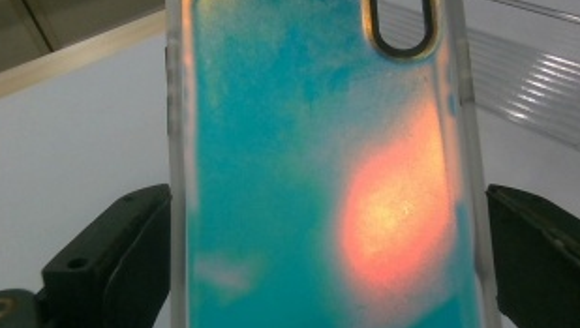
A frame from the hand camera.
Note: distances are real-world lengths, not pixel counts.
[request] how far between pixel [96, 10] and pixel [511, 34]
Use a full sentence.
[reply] A straight line from pixel [96, 10] to pixel [511, 34] would be 1.425 m long.
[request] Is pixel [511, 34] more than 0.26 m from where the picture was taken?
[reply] Yes.
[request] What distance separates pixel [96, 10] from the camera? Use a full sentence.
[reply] The distance between the camera and pixel [96, 10] comes out to 1.411 m.
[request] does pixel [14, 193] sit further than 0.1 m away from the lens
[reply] Yes.
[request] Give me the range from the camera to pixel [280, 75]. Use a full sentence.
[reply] The depth of pixel [280, 75] is 0.093 m.
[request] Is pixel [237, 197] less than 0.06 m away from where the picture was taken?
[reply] No.
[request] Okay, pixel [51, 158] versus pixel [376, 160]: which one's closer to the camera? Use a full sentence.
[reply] Of pixel [51, 158] and pixel [376, 160], the shallower in depth is pixel [376, 160].
